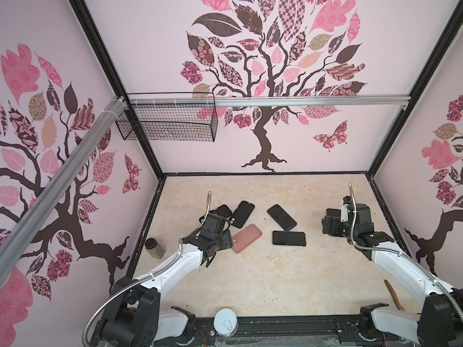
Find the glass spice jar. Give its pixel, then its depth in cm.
(152, 246), 85.8 cm
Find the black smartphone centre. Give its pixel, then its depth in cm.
(276, 212), 108.2 cm
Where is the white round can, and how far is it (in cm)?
(225, 322), 72.2 cm
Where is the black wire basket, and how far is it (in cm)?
(193, 122), 82.1 cm
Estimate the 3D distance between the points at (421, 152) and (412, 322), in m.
0.703
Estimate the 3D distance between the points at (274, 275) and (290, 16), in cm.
92.3
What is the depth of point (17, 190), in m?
0.528
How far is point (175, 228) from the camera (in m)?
1.022
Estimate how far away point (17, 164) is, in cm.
52.6
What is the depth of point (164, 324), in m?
0.543
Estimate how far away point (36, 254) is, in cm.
56.9
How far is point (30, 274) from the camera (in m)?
0.553
